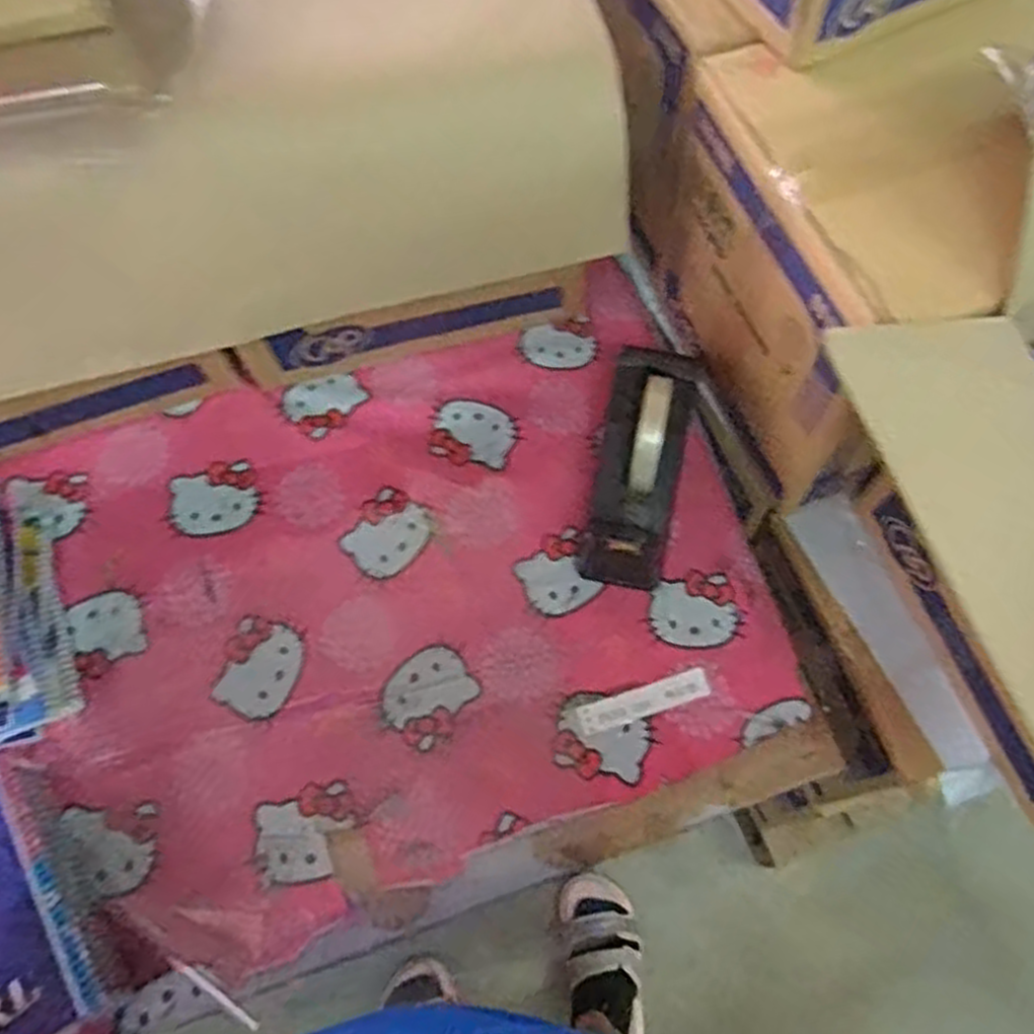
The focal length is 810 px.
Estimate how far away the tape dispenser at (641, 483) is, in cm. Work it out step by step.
Opposite edges: (662, 350), (612, 584)
Physical size ≈ 21.2 cm
Size in pixels = √((662 − 612)² + (584 − 350)²) = 239 px
Depth = focal length × physical size / size in pixels = 810 × 21.2 / 239 = 71.8 cm
